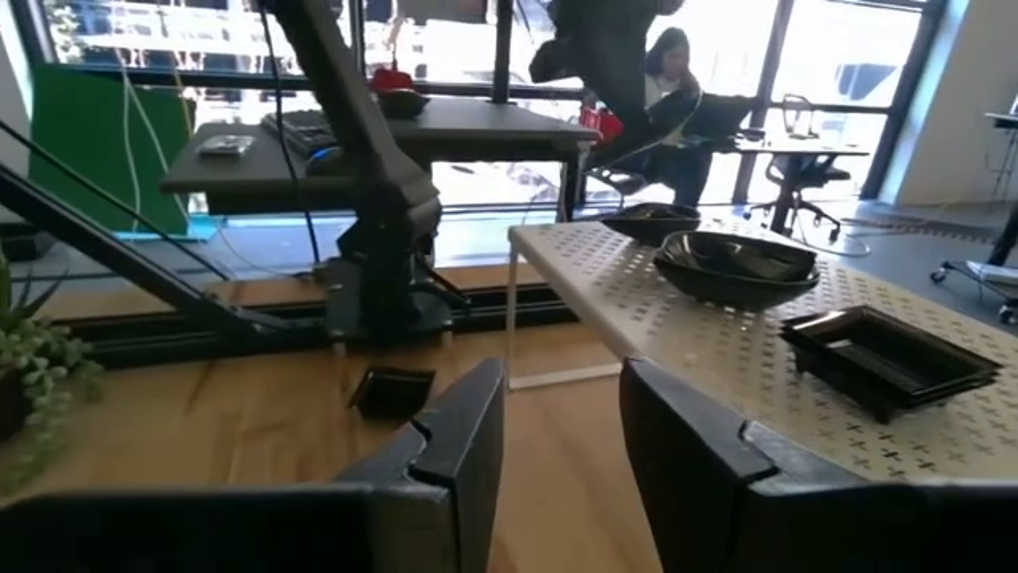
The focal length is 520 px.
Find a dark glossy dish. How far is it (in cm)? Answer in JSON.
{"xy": [648, 222], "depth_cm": 38.4}
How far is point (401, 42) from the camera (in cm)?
279.0
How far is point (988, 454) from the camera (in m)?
0.197
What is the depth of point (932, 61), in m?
3.916
